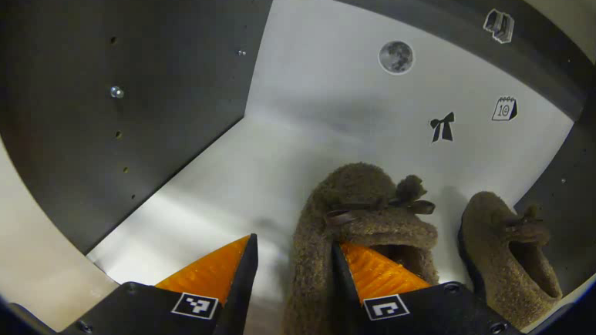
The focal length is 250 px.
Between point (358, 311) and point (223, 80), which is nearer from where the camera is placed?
point (358, 311)

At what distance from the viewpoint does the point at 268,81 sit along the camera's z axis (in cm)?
28.8

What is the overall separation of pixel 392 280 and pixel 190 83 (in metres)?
0.197

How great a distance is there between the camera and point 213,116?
240 millimetres

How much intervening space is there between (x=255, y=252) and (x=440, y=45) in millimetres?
291

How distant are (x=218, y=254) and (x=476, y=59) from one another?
33.5 cm

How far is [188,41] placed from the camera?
5.48 inches

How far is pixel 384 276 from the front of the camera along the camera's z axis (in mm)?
94

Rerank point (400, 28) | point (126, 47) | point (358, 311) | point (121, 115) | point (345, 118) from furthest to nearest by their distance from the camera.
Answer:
point (345, 118) > point (400, 28) > point (121, 115) > point (126, 47) > point (358, 311)

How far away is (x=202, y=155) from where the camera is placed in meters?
0.242

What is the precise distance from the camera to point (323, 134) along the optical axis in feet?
1.063

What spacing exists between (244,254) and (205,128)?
164mm

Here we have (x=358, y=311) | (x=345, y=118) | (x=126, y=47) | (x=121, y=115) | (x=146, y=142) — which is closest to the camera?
(x=358, y=311)

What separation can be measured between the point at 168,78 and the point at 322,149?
0.698ft

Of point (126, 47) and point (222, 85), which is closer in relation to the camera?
point (126, 47)

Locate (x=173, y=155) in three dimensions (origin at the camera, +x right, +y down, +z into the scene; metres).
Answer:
(-0.108, -0.008, 0.196)

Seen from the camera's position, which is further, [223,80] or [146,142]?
[223,80]

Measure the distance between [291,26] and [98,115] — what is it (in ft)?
0.748

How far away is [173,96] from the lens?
0.158 meters

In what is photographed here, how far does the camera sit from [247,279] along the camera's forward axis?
103 mm

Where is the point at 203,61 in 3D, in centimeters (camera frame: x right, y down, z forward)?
(-7.8, -9.5, 17.2)

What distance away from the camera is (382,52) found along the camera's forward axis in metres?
0.236

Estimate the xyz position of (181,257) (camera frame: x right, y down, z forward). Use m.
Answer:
(-0.080, 0.074, 0.149)
